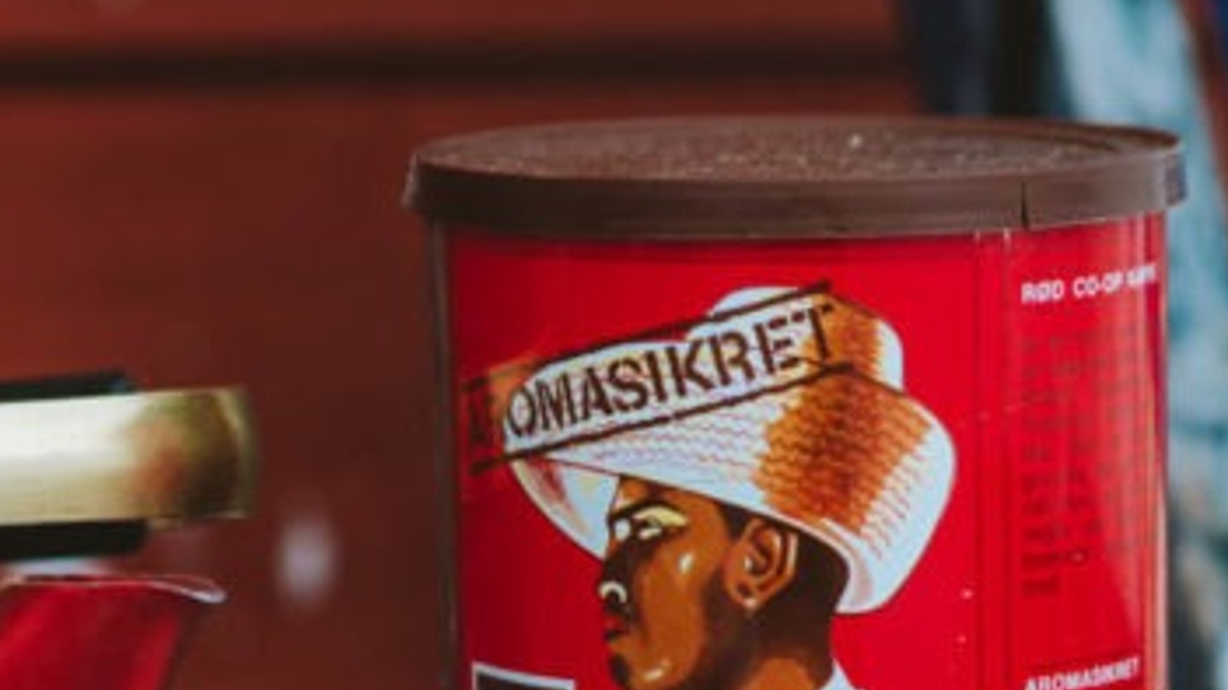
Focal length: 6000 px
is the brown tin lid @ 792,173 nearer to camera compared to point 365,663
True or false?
True
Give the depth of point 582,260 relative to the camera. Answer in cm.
Point 582,260 sits about 83.3 cm away.
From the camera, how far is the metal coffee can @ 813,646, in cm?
Roughly 83.2 cm from the viewpoint.
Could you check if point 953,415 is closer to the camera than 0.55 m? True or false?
False
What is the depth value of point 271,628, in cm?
The depth is 115.4 cm.
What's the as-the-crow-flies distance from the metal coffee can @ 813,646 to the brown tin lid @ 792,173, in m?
About 0.067 m.
